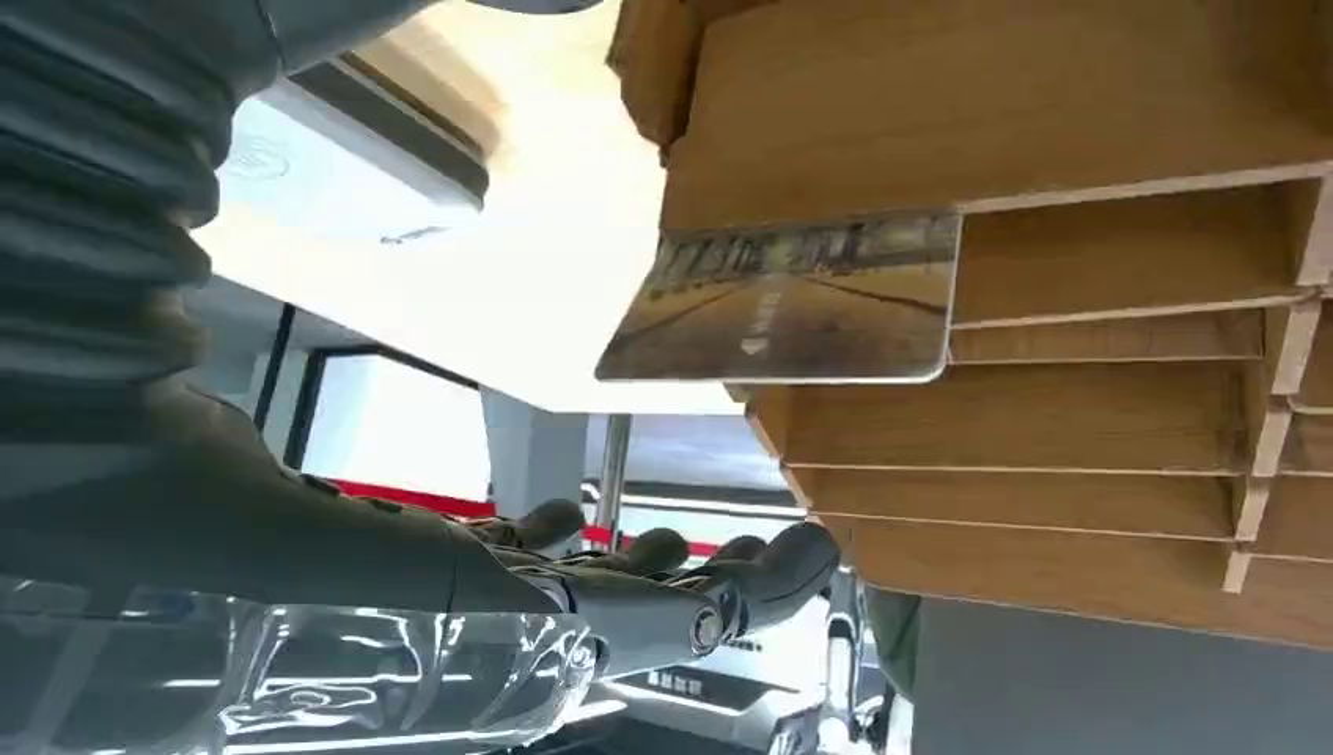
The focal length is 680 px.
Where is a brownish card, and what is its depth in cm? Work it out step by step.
Pixel: (788, 301)
Edge pixels: (635, 300), (952, 296)
Size in the image = sqrt((952 - 635)^2 + (300 - 296)^2) = 317 px
Real size: about 5.4 cm
Depth = focal length * real size / size in the image = 680 * 5.4 / 317 = 11.6 cm
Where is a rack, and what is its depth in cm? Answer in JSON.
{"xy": [1069, 442], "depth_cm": 15.9}
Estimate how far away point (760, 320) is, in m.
0.110
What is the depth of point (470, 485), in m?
3.813
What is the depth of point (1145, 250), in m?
0.120
